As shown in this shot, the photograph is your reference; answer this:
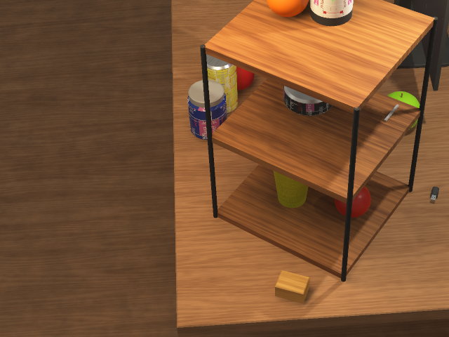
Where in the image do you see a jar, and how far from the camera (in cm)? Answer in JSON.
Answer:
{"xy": [198, 107], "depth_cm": 173.4}

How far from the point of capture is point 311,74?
132.4cm

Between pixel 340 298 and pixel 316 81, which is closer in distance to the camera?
pixel 316 81

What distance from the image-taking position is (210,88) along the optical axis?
174.7 cm

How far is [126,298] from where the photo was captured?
7.593 ft

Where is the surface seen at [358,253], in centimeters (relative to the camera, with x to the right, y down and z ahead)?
(22.8, 14.3, 156.4)

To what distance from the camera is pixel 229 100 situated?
5.956 ft

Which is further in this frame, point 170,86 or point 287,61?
point 170,86

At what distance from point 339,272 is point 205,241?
240mm

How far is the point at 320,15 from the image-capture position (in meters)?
1.393

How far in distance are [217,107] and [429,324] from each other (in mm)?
857

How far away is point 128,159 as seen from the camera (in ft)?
8.740

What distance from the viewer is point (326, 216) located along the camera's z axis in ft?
5.329

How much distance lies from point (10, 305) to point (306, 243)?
1.020 m

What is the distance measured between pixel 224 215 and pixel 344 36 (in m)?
0.419

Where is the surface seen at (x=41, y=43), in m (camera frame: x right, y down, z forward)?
(-0.607, -0.413, 3.063)

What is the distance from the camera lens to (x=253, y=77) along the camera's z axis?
73.69 inches

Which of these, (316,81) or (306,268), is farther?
(306,268)
